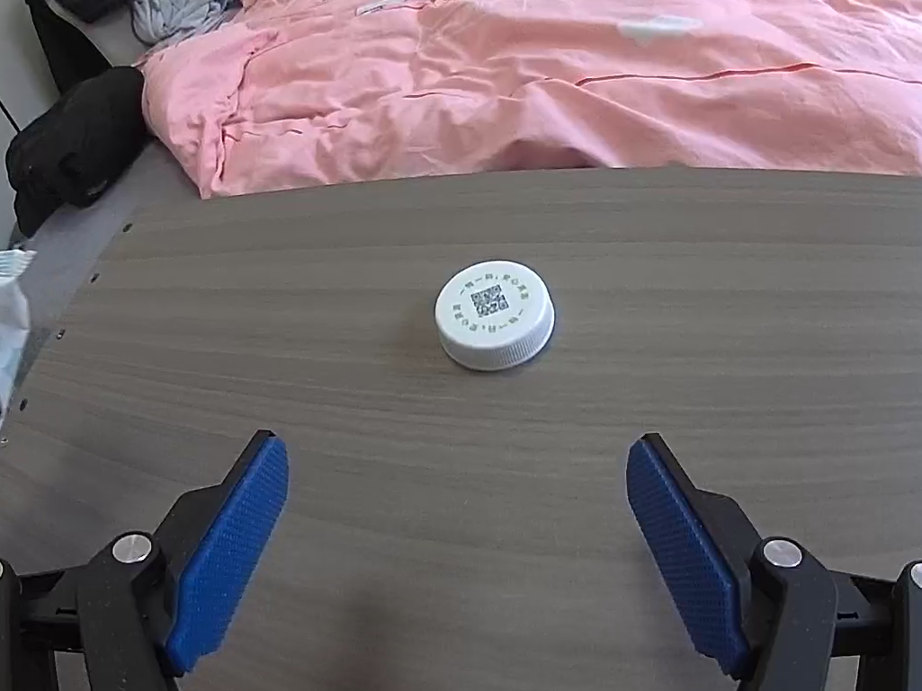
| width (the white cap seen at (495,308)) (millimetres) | 38 |
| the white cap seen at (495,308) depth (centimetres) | 18.0 |
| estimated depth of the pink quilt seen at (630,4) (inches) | 19.5 |
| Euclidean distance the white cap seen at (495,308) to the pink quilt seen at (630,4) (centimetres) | 46.8 |
